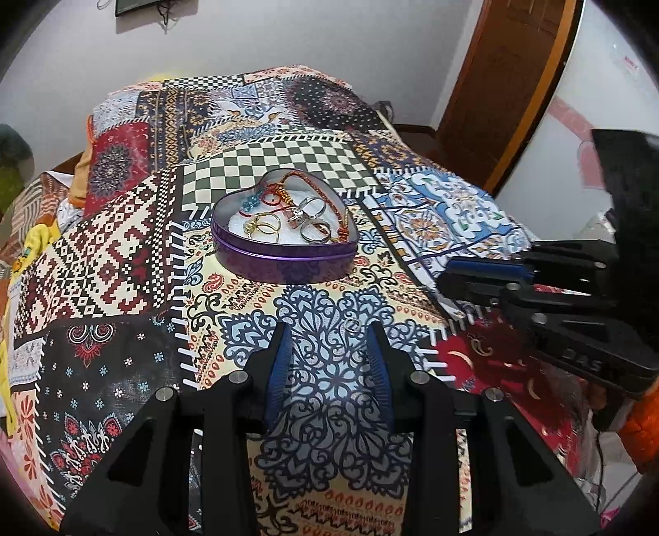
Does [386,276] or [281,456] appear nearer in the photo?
[281,456]

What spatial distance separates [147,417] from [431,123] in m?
2.420

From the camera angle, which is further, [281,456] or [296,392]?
[296,392]

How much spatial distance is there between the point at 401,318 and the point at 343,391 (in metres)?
0.061

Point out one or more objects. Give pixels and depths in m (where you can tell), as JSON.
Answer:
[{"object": "small silver ring", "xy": [352, 326]}, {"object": "red-and-gold beaded bracelet", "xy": [330, 198]}, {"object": "purple heart-shaped tin", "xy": [284, 258], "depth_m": 0.149}, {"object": "patchwork bedspread", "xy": [120, 264], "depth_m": 0.154}]

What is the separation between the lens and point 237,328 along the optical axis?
134mm

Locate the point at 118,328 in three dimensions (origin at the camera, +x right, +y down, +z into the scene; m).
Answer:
(-0.143, 0.043, 0.123)

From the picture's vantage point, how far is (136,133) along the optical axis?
13.58 inches

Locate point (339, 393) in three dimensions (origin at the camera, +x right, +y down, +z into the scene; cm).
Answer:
(0.5, 6.6, 12.0)

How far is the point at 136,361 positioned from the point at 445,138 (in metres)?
2.269

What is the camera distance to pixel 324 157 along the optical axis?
0.275 m

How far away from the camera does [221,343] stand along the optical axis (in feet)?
0.414

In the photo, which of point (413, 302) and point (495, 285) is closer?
point (495, 285)

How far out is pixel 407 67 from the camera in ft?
4.295

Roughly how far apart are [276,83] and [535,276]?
2.383ft

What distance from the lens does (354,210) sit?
9.16 inches

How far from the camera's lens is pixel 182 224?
18.3 centimetres

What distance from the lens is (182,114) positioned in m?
0.402
